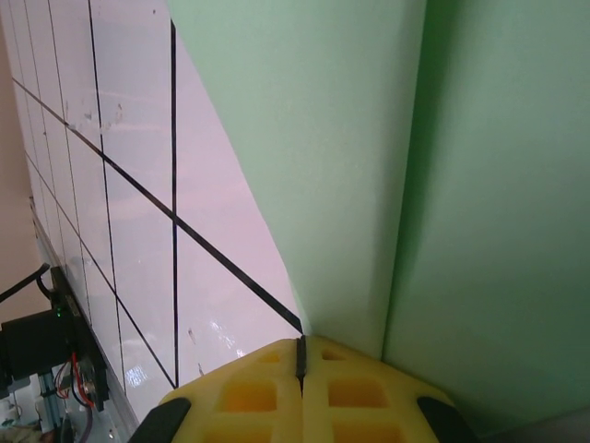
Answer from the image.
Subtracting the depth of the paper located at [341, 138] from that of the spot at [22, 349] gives 29cm.
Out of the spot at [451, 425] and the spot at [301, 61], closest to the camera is the spot at [451, 425].
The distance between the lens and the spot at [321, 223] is 8cm.
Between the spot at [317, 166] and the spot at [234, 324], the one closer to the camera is the spot at [317, 166].
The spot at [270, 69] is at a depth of 9cm.
